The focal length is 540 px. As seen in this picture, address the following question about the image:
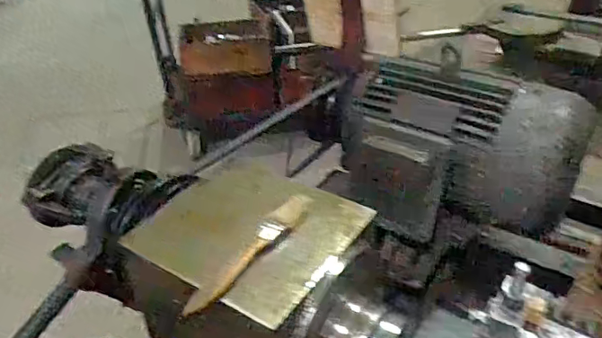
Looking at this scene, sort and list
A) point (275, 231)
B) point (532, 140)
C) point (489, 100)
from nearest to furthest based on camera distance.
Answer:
point (275, 231) < point (532, 140) < point (489, 100)

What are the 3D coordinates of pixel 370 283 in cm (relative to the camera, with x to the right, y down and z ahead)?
(9.3, 15.2, 71.2)

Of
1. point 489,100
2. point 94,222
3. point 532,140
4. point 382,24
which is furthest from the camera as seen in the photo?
point 382,24

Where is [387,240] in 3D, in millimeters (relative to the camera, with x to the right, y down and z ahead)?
(117, 96, 721)

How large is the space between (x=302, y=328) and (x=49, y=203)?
1.261 ft

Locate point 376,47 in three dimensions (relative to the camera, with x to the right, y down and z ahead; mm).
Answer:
(138, -224, 986)

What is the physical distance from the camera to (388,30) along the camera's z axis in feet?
3.15

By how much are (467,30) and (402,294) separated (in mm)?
768

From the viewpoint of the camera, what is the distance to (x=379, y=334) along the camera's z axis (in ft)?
1.40

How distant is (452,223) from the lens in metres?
0.72

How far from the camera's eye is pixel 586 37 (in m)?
1.18

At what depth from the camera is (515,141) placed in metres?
0.63

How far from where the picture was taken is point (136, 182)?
58.7cm

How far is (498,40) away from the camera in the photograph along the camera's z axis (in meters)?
1.26

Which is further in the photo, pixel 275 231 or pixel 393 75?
pixel 393 75

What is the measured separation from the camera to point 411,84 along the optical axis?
726 millimetres

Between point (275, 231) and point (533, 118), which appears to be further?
point (533, 118)

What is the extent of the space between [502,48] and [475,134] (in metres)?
0.70

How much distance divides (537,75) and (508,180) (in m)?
0.68

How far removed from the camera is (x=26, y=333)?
19.74 inches

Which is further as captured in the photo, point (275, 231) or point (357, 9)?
point (357, 9)

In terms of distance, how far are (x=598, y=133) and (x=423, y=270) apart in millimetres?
651

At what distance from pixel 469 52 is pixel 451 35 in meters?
0.06
